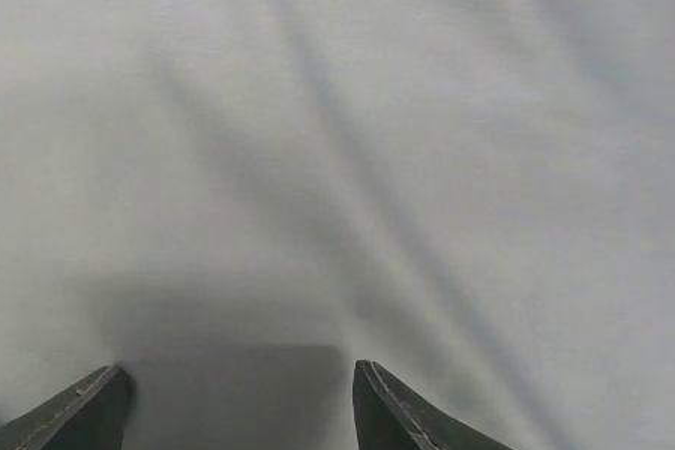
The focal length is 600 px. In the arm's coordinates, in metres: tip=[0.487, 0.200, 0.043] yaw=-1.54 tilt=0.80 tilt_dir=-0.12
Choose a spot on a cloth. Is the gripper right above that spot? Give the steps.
Cloth: at (224, 162)
Where the gripper would land: (234, 371)
Offset right in the picture ≈ -0.002 m
Offset up in the picture ≈ 0.055 m
Picture right, in the arm's axes = (cos(yaw), sin(yaw)) = (cos(-1.54), sin(-1.54)) = (0.031, -1.000)
Picture up, in the arm's axes = (-sin(yaw), cos(yaw)) = (1.000, 0.031)
Move = offset right * picture right + offset up * picture up = -0.002 * (0.031, -1.000) + 0.055 * (1.000, 0.031) = (0.055, 0.004) m
Goal = tip + move = (0.487, 0.200) + (0.055, 0.004) = (0.542, 0.204) m
Distance to move = sqrt(0.055^2 + 0.004^2) = 0.055 m
Lined up (within 0.02 m)? 0.055 >= 0.02, so no
